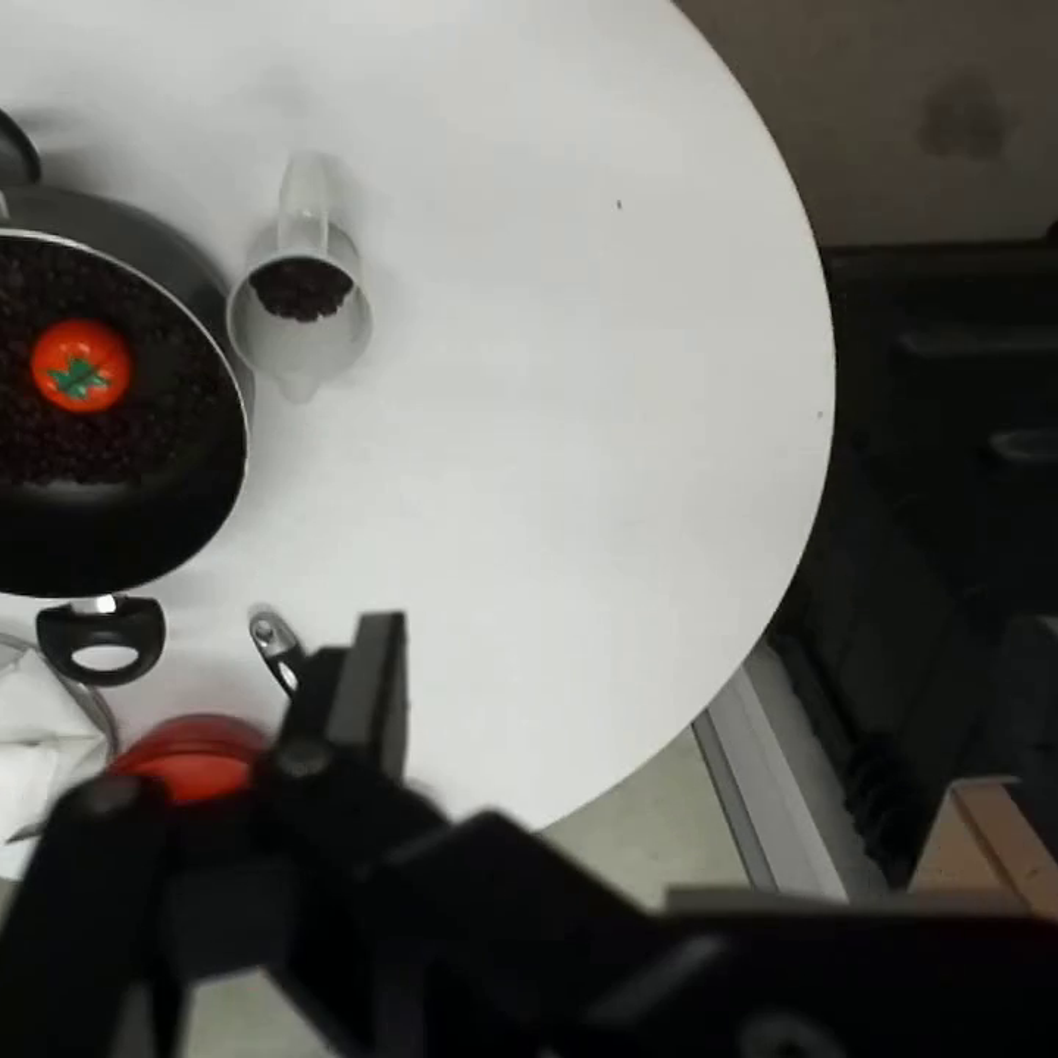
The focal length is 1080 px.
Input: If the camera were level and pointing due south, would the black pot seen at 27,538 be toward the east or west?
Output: east
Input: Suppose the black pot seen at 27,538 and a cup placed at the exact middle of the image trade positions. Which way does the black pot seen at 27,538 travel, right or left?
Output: right
